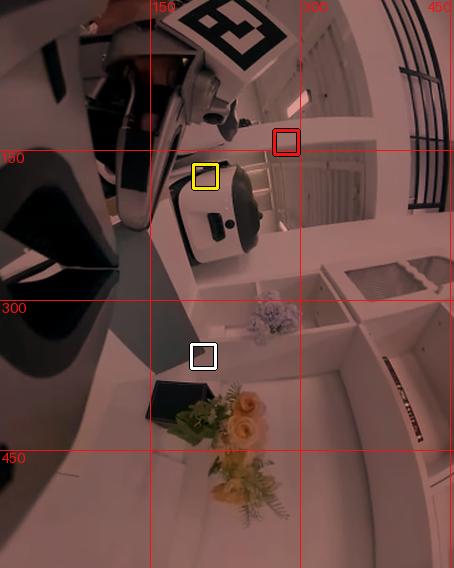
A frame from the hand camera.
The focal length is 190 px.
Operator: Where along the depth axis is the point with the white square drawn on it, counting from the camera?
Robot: 22.1 inches.
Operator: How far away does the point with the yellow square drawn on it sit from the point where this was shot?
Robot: 37.8 inches.
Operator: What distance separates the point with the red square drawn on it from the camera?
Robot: 52.4 inches.
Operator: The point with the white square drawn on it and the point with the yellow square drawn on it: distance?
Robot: 36.6 inches.
